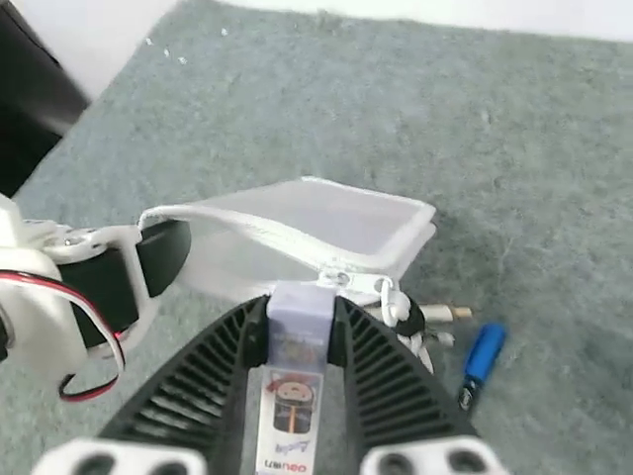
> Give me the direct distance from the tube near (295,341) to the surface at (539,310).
About 30.1 centimeters apart.
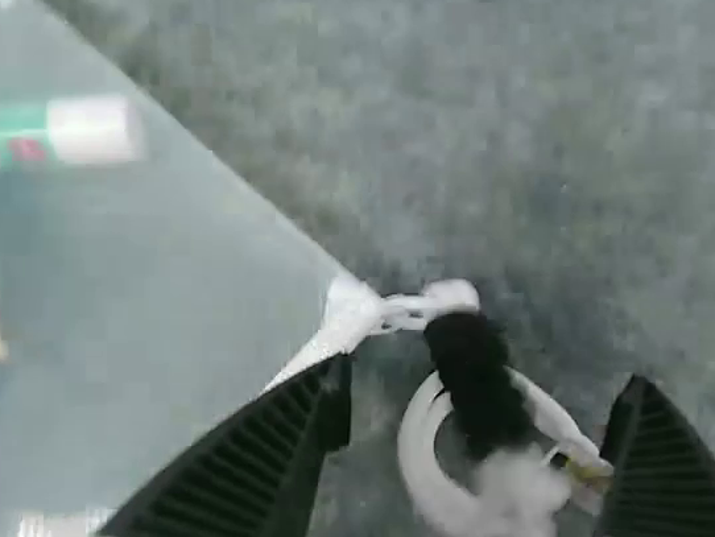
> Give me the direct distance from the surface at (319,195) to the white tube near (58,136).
About 7.7 centimeters apart.
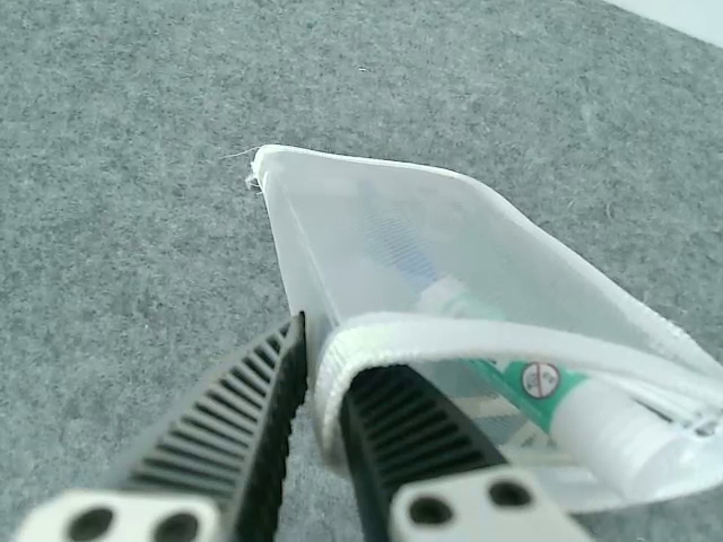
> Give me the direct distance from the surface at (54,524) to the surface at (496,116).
About 38.4 centimeters apart.
